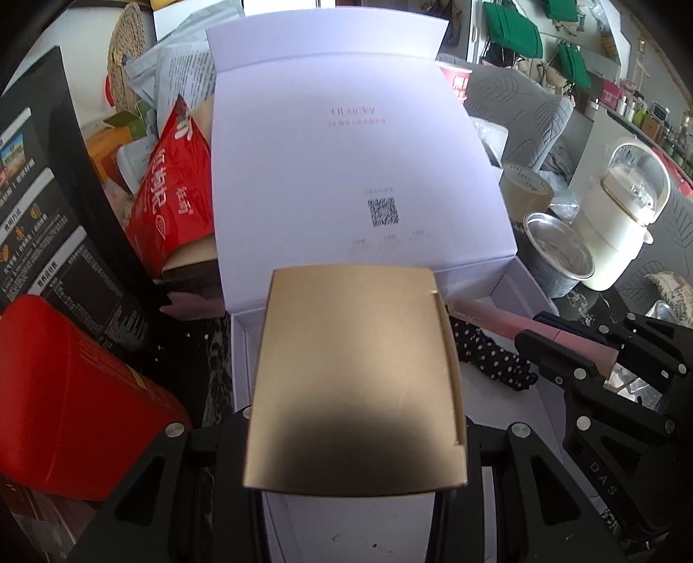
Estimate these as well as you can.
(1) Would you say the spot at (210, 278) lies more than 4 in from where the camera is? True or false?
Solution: true
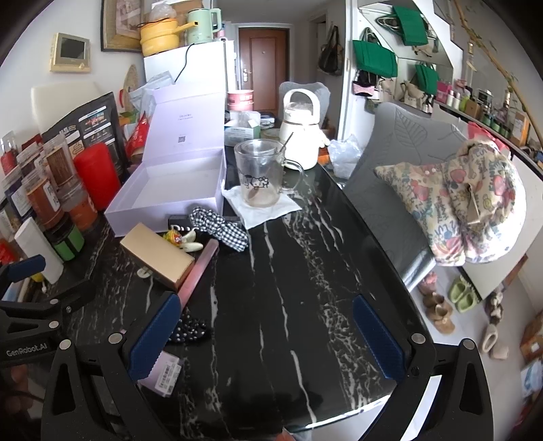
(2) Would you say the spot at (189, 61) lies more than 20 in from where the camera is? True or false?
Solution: true
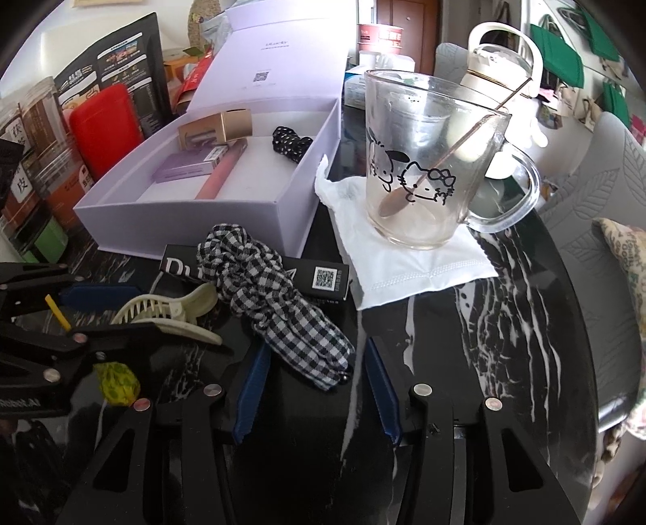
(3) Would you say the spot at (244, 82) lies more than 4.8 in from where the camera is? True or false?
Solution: true
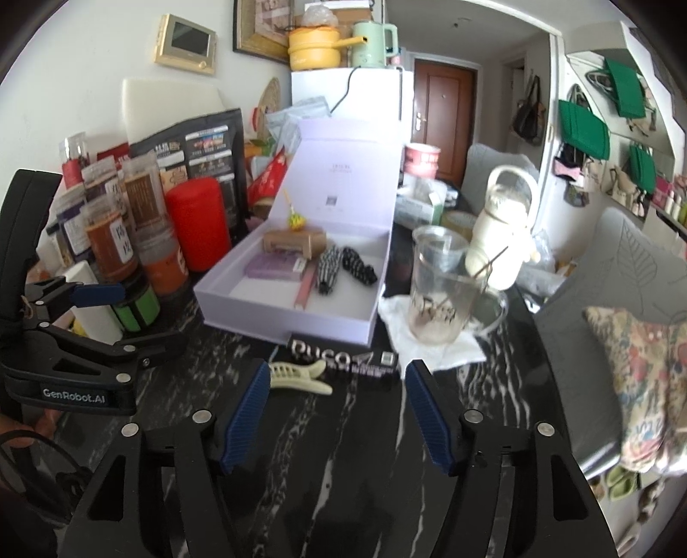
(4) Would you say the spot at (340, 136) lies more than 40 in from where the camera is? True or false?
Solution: false
